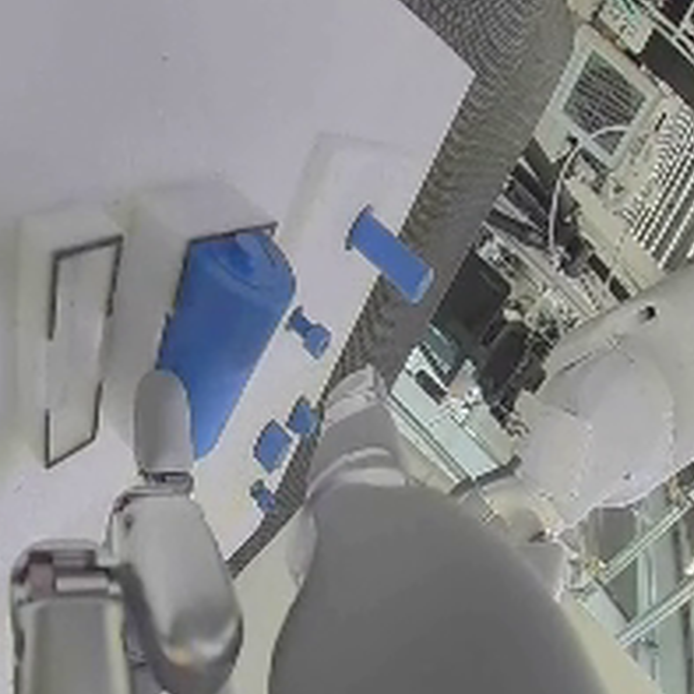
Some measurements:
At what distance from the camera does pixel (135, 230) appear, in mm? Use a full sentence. The photo places pixel (135, 230) at a depth of 112mm.
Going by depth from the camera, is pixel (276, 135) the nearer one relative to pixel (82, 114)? no
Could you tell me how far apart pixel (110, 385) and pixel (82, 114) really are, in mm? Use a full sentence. Taking depth into account, pixel (110, 385) and pixel (82, 114) are 63mm apart.
